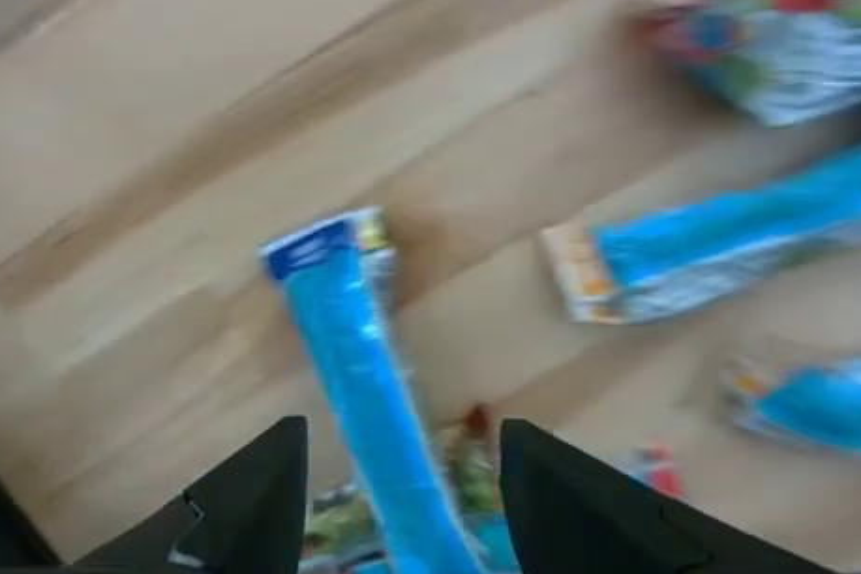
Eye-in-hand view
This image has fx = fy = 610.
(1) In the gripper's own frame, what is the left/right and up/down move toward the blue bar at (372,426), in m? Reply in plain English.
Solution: It's 0.003 metres left and 0.036 metres down in the gripper's frame.
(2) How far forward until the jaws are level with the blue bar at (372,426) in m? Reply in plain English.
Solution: 0.072 metres.
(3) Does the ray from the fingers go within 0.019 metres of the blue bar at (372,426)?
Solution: No.
